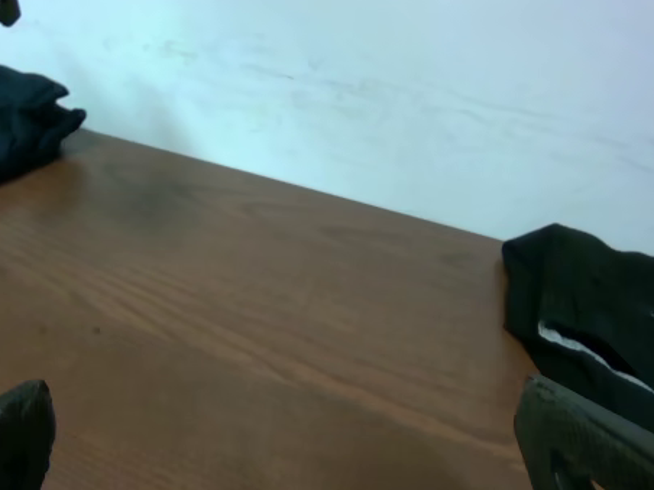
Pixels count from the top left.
> For the log: distance between the white wall at column 402, row 87 and the spot at column 181, row 210 (cm)? Tell me briefly.
Close to 29.6 centimeters.
> how much further back is the spot at column 463, row 336 compared to the spot at column 62, row 451
Give it in cm. Tell me briefly.
by 17.0 centimeters
> Tell me the distance between the spot at column 395, row 217 and the spot at column 62, row 451. Give it in cm. Tell me briefly.
~45.9 centimeters
> Of the spot at column 181, row 210 and the spot at column 35, row 32, which lies nearer to the camera? Tell me briefly.
Pretty sure it's the spot at column 181, row 210.
